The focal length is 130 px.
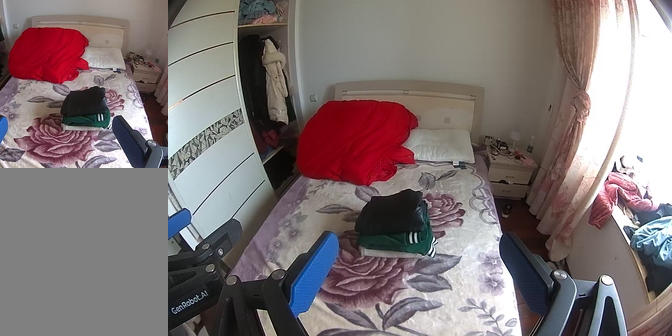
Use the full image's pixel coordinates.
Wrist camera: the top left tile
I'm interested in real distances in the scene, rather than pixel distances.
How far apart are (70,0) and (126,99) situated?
5.912ft

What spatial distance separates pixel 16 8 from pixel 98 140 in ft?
8.387

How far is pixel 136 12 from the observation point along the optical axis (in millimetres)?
1833

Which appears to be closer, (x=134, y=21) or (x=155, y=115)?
(x=155, y=115)

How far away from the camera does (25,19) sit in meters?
2.008

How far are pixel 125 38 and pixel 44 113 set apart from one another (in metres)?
1.558

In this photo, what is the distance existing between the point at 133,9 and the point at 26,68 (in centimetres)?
196.1

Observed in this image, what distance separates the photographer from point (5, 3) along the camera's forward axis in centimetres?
180.0

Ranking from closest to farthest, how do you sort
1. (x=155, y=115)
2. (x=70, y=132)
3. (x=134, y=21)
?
1. (x=70, y=132)
2. (x=155, y=115)
3. (x=134, y=21)

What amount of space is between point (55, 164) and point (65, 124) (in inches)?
10.82

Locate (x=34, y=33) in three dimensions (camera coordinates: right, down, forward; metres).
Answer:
(-0.620, -0.647, 1.436)

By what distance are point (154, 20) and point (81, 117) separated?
7.200 feet

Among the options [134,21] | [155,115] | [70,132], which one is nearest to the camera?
[70,132]

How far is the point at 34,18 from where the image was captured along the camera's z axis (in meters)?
1.691

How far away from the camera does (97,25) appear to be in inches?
63.46

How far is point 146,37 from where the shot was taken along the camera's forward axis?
205.4cm

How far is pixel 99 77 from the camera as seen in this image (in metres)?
1.347

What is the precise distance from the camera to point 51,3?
1.833 meters

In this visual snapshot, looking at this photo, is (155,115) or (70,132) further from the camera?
(155,115)

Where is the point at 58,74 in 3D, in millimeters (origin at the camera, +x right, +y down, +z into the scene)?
(-248, -88, 1205)

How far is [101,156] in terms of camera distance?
0.671m

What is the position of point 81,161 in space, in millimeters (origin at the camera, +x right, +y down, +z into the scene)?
(9, 445, 636)
